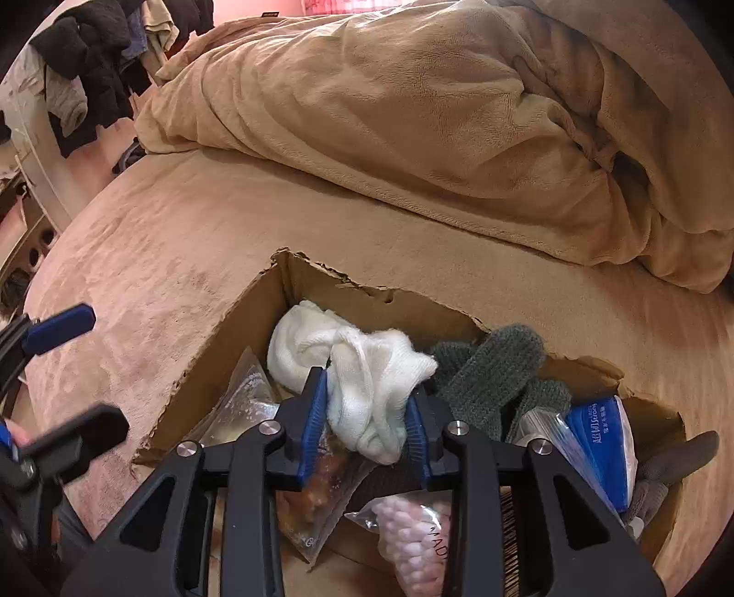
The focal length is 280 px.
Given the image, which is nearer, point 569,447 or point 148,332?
point 569,447

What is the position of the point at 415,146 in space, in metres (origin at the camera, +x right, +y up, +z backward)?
(0.043, 0.126, -0.204)

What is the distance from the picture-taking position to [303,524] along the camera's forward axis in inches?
3.38

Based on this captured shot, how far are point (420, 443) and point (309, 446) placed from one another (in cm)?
3.2

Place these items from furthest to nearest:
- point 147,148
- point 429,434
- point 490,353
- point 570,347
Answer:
point 147,148 → point 570,347 → point 490,353 → point 429,434

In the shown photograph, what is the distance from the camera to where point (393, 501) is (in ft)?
0.232

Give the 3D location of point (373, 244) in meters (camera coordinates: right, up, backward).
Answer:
(0.009, 0.045, -0.223)

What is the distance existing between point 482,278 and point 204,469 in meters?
0.206

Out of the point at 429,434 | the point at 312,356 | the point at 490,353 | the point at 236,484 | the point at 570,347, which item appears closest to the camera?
the point at 236,484

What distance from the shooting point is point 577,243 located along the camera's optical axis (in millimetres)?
200

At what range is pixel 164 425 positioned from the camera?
8.6cm

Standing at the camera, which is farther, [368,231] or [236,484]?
[368,231]

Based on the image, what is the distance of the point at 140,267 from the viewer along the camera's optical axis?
23.1 centimetres

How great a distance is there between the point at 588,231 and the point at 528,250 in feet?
0.224

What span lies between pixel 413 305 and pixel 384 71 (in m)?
0.192

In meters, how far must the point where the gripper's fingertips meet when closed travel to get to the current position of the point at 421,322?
0.039

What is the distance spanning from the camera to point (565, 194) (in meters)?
0.184

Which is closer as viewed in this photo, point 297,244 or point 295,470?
point 295,470

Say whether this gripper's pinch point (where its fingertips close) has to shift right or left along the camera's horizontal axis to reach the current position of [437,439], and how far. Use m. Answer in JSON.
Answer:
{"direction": "right", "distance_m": 0.021}

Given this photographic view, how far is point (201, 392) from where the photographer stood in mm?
104

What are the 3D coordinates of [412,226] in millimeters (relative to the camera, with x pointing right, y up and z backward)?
(43, 64, -236)

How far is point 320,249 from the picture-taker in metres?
0.223

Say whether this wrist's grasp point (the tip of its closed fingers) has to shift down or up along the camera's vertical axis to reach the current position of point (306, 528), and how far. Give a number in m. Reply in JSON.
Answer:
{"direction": "down", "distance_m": 0.055}

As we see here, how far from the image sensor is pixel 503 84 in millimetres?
151

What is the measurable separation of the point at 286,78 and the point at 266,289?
251mm

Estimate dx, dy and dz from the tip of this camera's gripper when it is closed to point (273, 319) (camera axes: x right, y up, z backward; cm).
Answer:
(-4.7, 2.7, -1.1)

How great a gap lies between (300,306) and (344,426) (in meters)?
0.066
